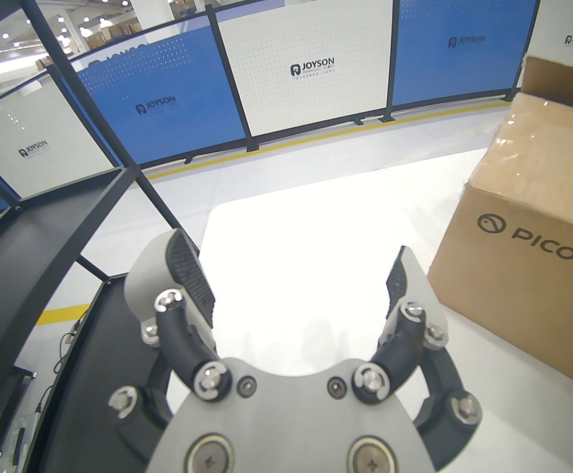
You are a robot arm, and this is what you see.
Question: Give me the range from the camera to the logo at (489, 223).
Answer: About 15.9 cm.

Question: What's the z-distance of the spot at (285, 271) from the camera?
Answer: About 32.8 cm.

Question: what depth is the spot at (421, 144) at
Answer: About 180.1 cm.

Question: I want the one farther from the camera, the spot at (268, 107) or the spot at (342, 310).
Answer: The spot at (268, 107).

